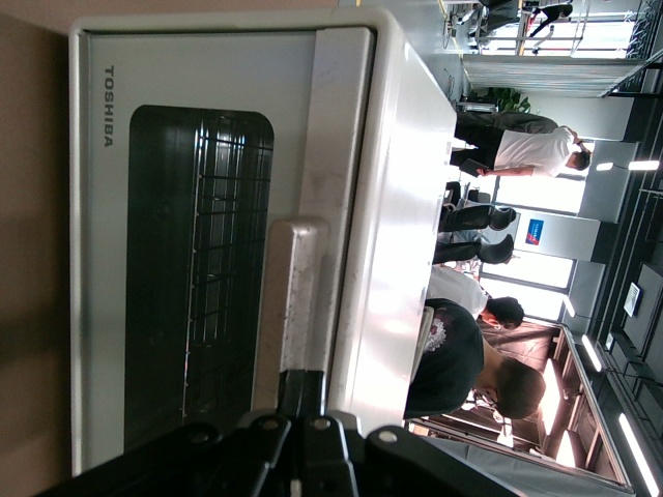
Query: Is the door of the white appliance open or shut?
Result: The door is shut.
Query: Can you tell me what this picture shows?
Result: A black gripper is at the handle of a white Toshiba oven, with several people in a bright indoor workspace behind it, all seen in a sideways view.
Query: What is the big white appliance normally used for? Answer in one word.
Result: Cooking
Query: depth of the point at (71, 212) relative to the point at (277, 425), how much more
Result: Approx. 120 mm
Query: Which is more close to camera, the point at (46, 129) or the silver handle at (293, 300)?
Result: The silver handle at (293, 300)
